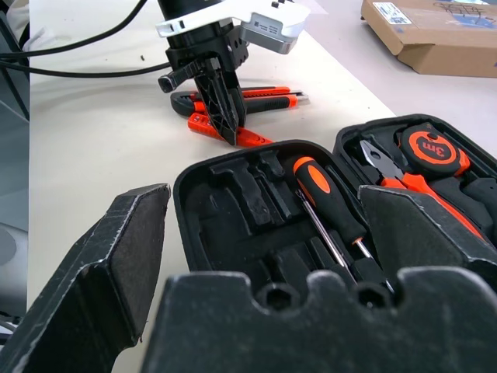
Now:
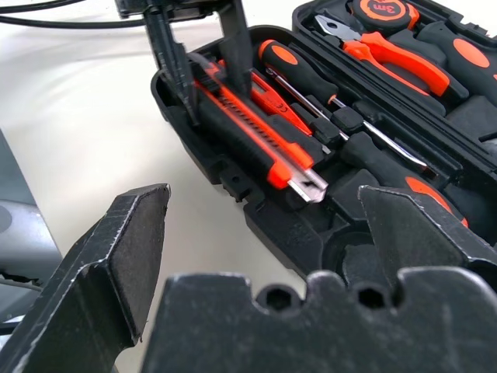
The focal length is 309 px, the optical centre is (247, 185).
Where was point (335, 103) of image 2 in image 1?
[359, 249]
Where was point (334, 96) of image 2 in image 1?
[359, 239]
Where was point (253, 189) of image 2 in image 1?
hidden
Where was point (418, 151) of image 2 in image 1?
hidden
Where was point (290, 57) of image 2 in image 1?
[323, 182]
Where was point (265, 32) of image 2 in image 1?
[304, 148]
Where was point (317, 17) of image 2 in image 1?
[361, 142]
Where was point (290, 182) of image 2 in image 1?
hidden
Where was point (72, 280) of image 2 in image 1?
on the gripper
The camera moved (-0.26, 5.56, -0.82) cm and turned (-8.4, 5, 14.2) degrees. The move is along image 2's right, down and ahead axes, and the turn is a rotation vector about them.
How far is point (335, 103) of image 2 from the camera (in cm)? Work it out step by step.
Match in image 1: (359, 249)
Lens distortion: small
With the camera's turn undone = (359, 249) rotated by (8.4, -5, -14.2) degrees = (335, 177)
Shift in y = 177 - 103 = 74 px
Pixels from centre = 177 - 185 = -8 px
Depth = (focal length × move down - pixels from centre × move ahead) / shift = (309 × 5.56 - (-8) × (-0.82)) / 74 = (1718.04 - 6.56) / 74 = 1711.48 / 74 = 23.1 cm
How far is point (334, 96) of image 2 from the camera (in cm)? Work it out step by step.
Match in image 1: (359, 239)
Lens distortion: small
With the camera's turn undone = (359, 239) rotated by (8.4, -5, -14.2) degrees = (333, 168)
Shift in y = 168 - 96 = 72 px
Pixels from centre = 168 - 185 = -17 px
Depth = (focal length × move down - pixels from centre × move ahead) / shift = (309 × 5.56 - (-17) × (-0.82)) / 72 = (1718.04 - 13.94) / 72 = 1704.1 / 72 = 23.7 cm
